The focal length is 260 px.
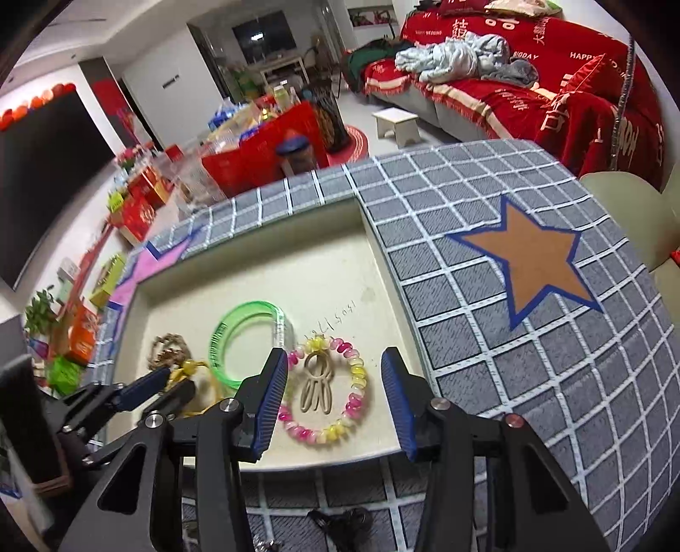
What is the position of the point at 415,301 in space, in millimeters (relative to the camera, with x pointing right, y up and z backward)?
(63, -8, -193)

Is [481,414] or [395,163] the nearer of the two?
[481,414]

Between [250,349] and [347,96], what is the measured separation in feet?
10.802

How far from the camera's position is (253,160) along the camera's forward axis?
0.573 meters

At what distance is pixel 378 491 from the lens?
0.123 meters

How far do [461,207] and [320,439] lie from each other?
246 mm

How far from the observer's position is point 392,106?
1.870m

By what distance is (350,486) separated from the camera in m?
0.128

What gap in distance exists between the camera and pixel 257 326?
8.49 inches

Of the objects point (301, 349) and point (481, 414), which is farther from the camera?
point (301, 349)

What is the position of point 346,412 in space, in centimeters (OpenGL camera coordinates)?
(0.8, -7.6, -15.1)

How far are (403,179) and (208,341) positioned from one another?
0.278 metres

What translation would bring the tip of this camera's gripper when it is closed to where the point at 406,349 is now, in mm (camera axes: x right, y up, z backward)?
(49, -4, -41)

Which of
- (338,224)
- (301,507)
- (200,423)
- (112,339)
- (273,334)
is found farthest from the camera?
(112,339)

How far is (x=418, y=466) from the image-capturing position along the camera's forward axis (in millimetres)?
126

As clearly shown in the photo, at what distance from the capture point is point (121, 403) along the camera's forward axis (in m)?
0.133

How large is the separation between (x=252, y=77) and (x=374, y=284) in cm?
581.1

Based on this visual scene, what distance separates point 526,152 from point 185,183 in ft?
2.782

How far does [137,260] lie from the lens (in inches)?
14.48

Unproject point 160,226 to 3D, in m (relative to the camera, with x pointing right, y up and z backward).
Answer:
(-1.422, 0.523, -1.771)

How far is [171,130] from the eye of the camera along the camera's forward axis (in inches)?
127.15

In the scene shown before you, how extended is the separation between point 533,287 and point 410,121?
5.007ft

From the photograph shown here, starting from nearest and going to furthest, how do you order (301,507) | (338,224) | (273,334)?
(301,507) → (273,334) → (338,224)

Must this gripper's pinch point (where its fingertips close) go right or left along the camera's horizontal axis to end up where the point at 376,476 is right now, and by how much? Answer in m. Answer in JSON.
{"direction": "right", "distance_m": 0.025}

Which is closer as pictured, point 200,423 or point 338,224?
point 200,423

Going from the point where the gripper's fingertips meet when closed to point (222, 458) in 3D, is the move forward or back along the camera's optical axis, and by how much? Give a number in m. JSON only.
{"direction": "back", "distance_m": 0.076}

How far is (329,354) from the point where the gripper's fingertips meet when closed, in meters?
0.053
